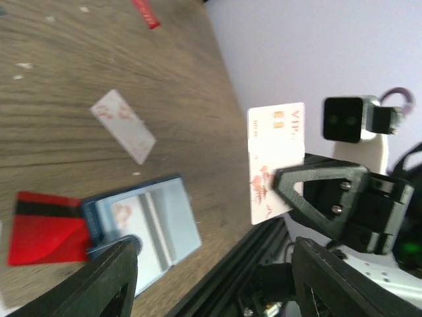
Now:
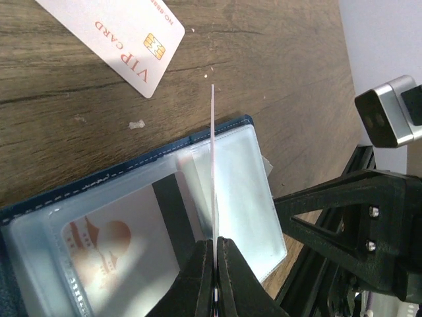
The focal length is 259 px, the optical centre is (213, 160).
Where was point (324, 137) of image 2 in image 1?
[236, 201]
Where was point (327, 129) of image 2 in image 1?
[238, 196]
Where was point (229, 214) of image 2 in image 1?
[173, 215]
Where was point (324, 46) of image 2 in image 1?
[234, 149]
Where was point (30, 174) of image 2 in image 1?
[105, 181]
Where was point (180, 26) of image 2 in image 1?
[154, 138]
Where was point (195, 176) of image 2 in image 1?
[158, 196]
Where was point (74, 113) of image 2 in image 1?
[118, 165]
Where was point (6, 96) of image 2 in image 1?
[102, 157]
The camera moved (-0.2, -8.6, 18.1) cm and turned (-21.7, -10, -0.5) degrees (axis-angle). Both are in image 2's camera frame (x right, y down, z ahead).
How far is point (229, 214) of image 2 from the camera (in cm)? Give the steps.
In image 1: (173, 215)
Lens distortion: small
Corrected for the turn = (173, 215) rotated by (21.7, 10, 0.5) degrees = (219, 115)
Disparity in y = 115 - 214 = -99 px
Pixels from centre = 115 - 160 = -45 px
Depth = (focal length * move down - pixels from centre * move ahead) / disparity = (259 * (-8.6) - (-45) * 18.1) / (-99) = (-2227.4 - (-814.5)) / (-99) = -1412.9 / (-99) = 14.3 cm
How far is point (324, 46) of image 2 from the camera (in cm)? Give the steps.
In image 1: (234, 149)
Lens distortion: small
Corrected for the turn = (234, 149) rotated by (21.7, 10, 0.5) degrees = (286, 42)
Disparity in x = 286 - 324 = -38 px
Pixels from centre = 286 - 213 = 73 px
Depth = (focal length * move right - pixels from centre * move ahead) / disparity = (259 * (-0.2) - 73 * 18.1) / (-38) = (-51.8 - 1321.3) / (-38) = -1373.1 / (-38) = 36.1 cm
